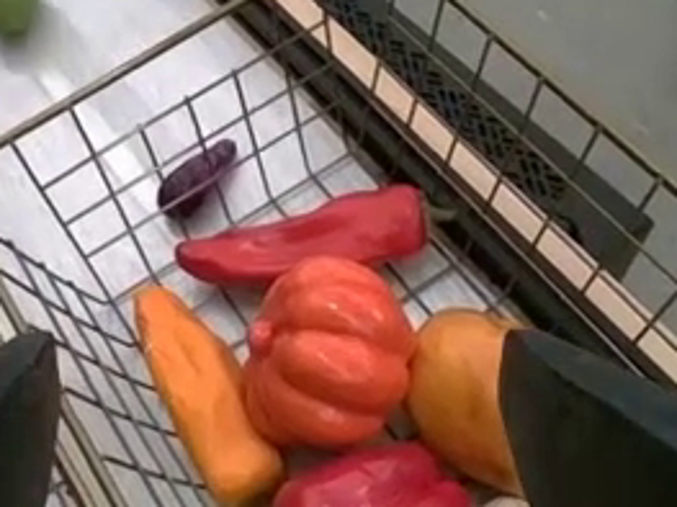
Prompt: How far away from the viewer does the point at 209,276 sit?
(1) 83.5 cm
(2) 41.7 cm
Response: (2) 41.7 cm

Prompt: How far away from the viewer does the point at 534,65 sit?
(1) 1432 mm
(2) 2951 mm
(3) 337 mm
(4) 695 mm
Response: (3) 337 mm

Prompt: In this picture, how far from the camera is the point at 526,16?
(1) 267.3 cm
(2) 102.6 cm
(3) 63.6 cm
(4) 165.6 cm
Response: (4) 165.6 cm

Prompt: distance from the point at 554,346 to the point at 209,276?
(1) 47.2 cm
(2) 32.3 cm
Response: (2) 32.3 cm

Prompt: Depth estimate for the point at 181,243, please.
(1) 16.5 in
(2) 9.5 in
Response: (1) 16.5 in

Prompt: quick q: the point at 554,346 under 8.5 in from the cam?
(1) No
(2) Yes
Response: (2) Yes

